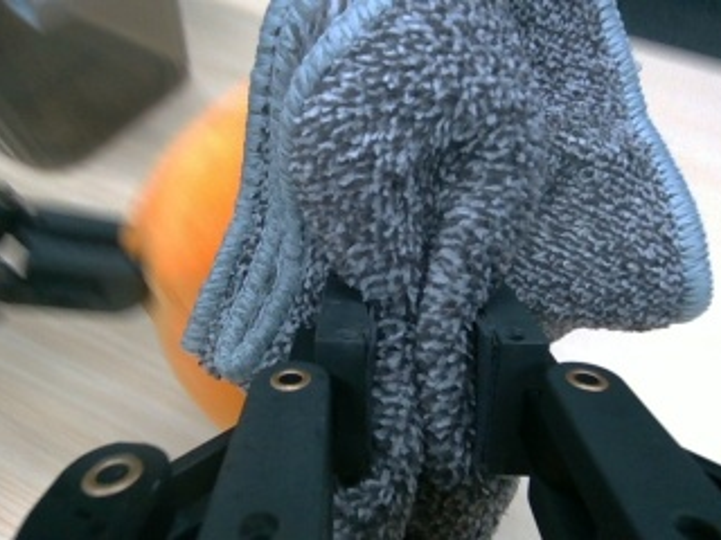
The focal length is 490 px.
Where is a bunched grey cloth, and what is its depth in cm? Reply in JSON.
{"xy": [476, 158], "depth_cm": 7.9}
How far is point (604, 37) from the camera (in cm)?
8.7
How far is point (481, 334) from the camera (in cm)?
7.9
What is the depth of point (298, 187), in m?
0.081
